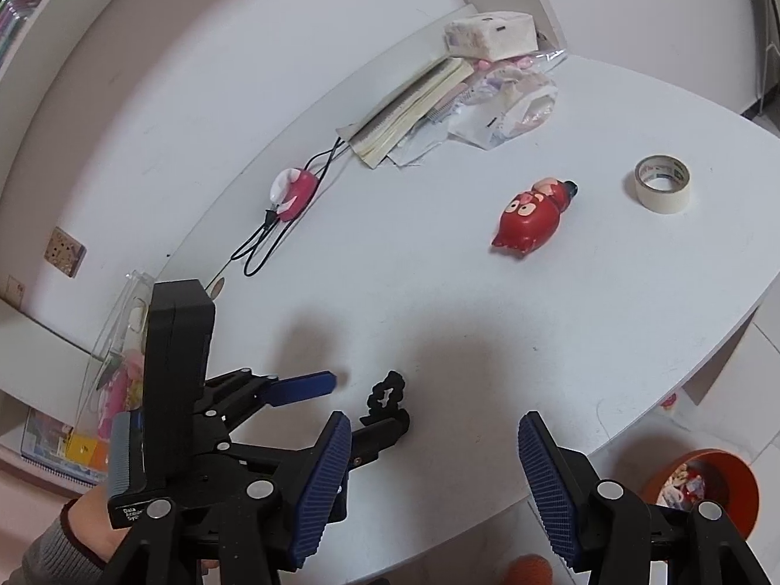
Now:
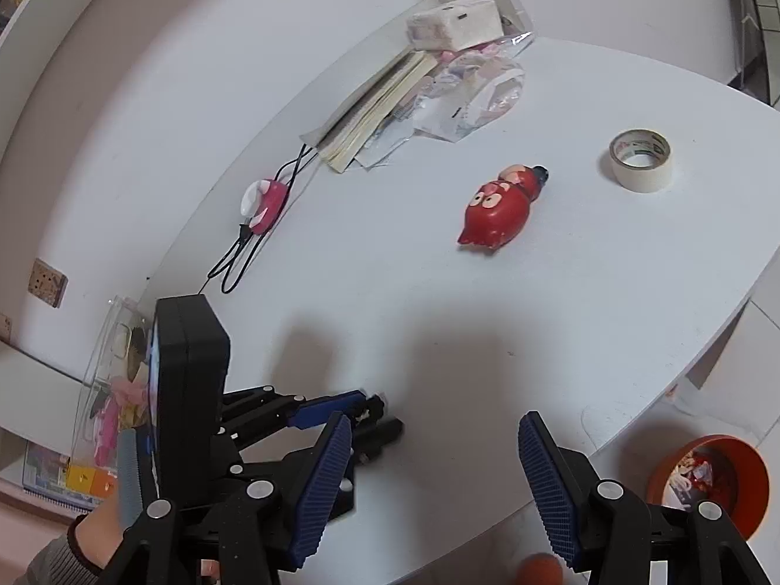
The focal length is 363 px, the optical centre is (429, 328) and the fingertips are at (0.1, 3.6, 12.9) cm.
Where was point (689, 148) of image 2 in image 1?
[706, 177]
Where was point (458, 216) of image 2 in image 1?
[492, 221]
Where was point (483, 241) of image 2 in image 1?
[516, 245]
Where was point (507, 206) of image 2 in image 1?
[540, 215]
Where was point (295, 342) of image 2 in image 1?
[306, 331]
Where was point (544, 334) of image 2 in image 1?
[557, 338]
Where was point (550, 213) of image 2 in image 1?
[577, 226]
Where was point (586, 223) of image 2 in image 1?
[609, 237]
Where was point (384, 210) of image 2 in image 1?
[416, 209]
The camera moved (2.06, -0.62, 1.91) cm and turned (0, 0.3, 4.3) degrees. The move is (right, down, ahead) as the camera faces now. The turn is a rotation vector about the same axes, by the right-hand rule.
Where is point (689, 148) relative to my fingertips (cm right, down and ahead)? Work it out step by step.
Same point in image 1: (706, 177)
Lens distortion: too large to triangulate
Depth by eye ≈ 19.0 cm
Right of the camera ≈ 19.1 cm
Down from the camera ≈ -13.3 cm
From the fingertips = (right, down, depth) - fingertips = (19.1, -13.3, 19.0) - (0.1, 3.6, 12.9) = (19.0, -16.9, 6.1) cm
Would the fingertips close on that exact spot? no
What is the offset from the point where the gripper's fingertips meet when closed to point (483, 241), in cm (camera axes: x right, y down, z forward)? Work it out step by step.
Same point in image 1: (516, 245)
Lens distortion: small
With the camera's turn undone = (516, 245) rotated by (0, -0.3, -4.3) degrees = (508, 239)
Parallax in x = 508 - 483 = 25 px
Pixels from centre = 508 - 429 = 79 px
Depth = (focal length * move right - pixels from centre * move ahead) / parallax = (363 * 2.06 - 79 * 1.91) / 25 = (747.78 - 150.89) / 25 = 596.89 / 25 = 23.9 cm
Right of the camera ≈ 3.6 cm
Down from the camera ≈ -5.9 cm
From the fingertips = (right, down, depth) - fingertips = (3.6, -5.9, 23.9) - (0.1, 3.6, 12.9) = (3.5, -9.5, 11.0) cm
Would the fingertips close on that exact spot? no
